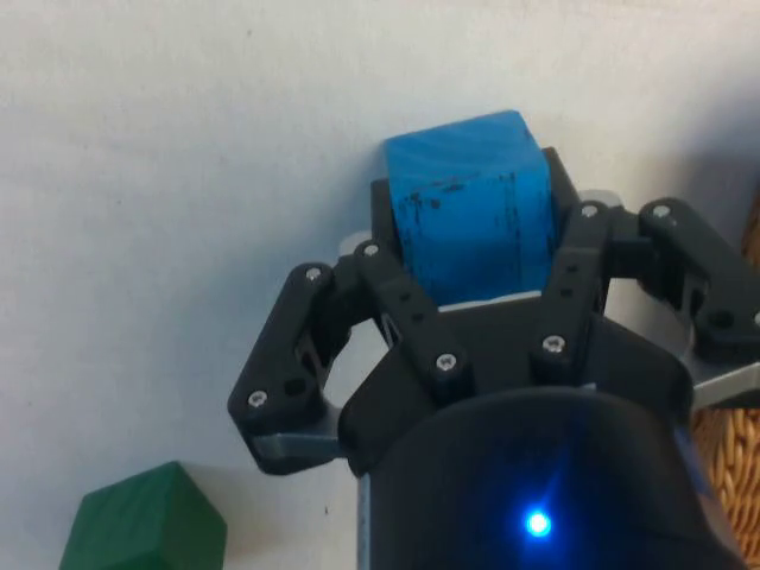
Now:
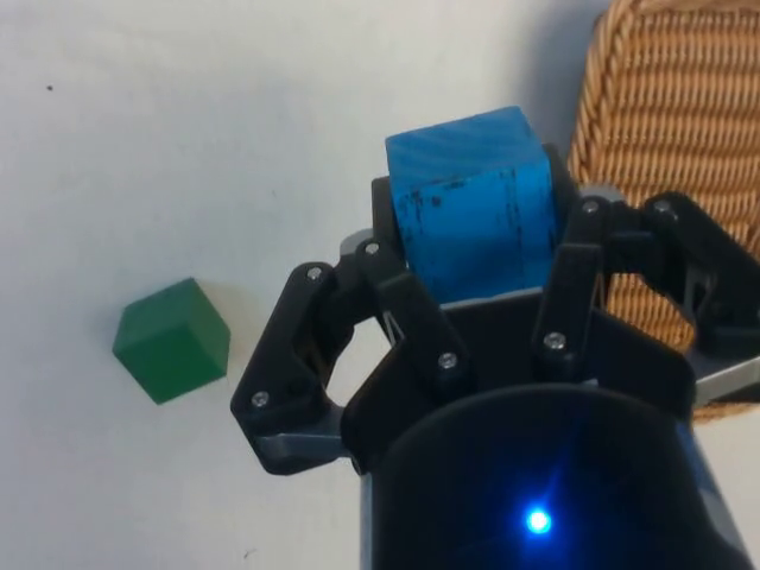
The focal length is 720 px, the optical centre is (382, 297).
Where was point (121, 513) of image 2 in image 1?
out of view
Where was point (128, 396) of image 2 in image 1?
out of view
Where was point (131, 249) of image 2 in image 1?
[90, 428]
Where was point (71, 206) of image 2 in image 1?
[5, 375]
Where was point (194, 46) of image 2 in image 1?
[181, 167]
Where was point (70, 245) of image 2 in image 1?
[5, 423]
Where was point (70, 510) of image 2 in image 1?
out of view
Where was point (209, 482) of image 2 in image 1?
out of view
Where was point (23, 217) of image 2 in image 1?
out of view
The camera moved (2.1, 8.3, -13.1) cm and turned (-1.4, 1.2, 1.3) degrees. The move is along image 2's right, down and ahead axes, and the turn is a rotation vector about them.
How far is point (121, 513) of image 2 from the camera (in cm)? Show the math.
Match in image 1: out of view, so can't triangulate
Depth by eye: about 57.5 cm
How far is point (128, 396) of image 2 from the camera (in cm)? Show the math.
Match in image 1: out of view, so can't triangulate
Depth by eye: about 51.3 cm
